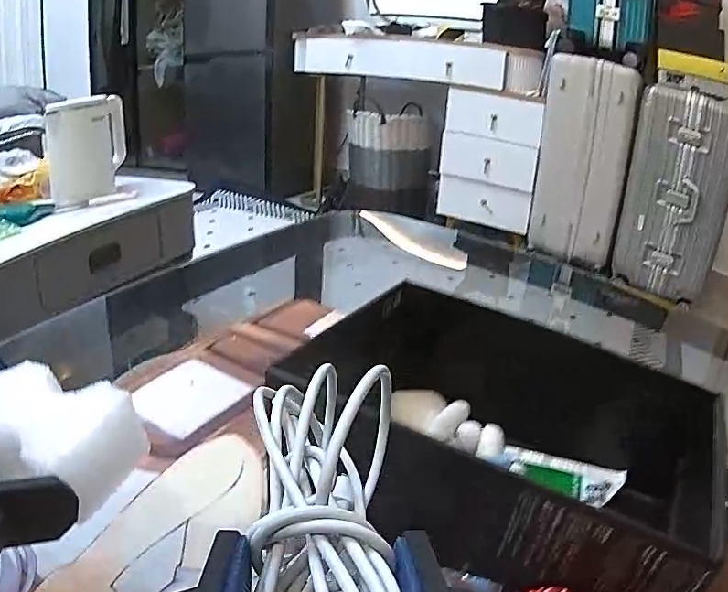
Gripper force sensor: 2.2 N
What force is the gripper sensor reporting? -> 2.2 N
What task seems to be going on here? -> The gripper seems to be moving a bundled cable, perhaps to put it in the box.
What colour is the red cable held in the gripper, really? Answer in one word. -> White
Let me know whether the spot at pixel [470, 469] is farther from the camera than 11 cm. Write 1 for yes and 0 for no. -> 1
depth of the open black box seen at [560, 511]
Answer in a sentence. -> The open black box seen at [560, 511] sits 15.8 cm from the camera.
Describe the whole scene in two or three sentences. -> A gripper holds a bundled cable above a glass-topped table, next to an open box with a few small items inside. Behind the table are a white desk with drawers, a laundry-style basket and two upright suitcases. To the left, a pitcher-like container with a handle stands on a low cabinet.
